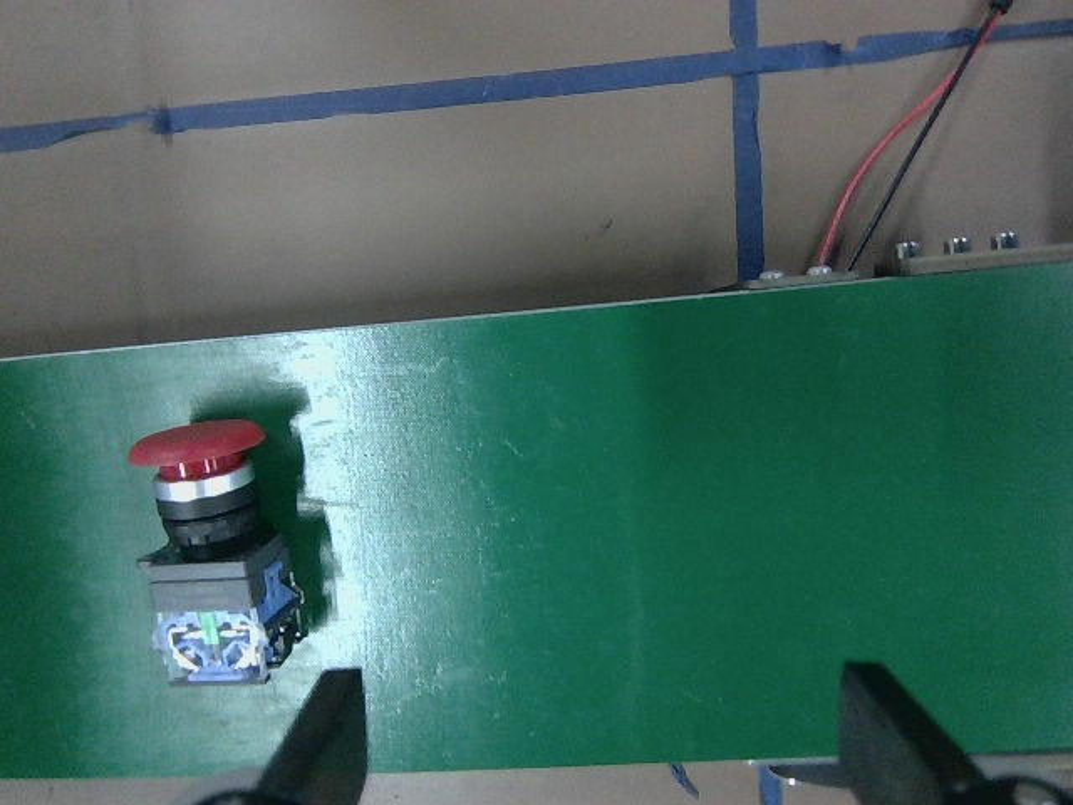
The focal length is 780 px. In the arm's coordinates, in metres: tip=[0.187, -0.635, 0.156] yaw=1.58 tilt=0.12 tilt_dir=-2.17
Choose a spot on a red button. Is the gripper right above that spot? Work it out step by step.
Red button: pixel (195, 451)
Where the gripper would land: (606, 568)
Error right in the picture ≈ -0.125 m
Error up in the picture ≈ 0.041 m
Picture right, in the arm's axes = (cos(yaw), sin(yaw)) = (cos(1.58), sin(1.58)) = (-0.009, 1.000)
Picture up, in the arm's axes = (-sin(yaw), cos(yaw)) = (-1.000, -0.009)
Move = error right · picture right + error up · picture up = -0.125 · (-0.009, 1.000) + 0.041 · (-1.000, -0.009) = (-0.040, -0.125) m
Target = tip + move = (0.187, -0.635) + (-0.040, -0.125) = (0.147, -0.760) m
Distance to move = √((-0.040)² + (-0.125)²) = 0.131 m
Lined up (within 0.02 m)? 0.131 ≥ 0.02, so no
